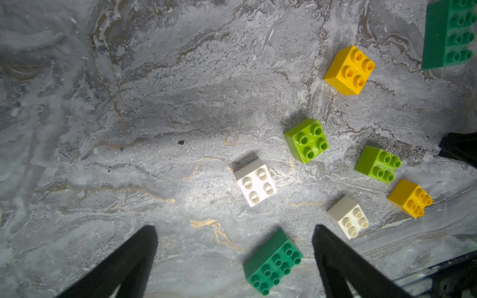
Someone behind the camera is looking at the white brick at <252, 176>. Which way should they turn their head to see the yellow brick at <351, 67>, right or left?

Right.

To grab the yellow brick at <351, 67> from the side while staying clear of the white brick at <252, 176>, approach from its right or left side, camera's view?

Right.

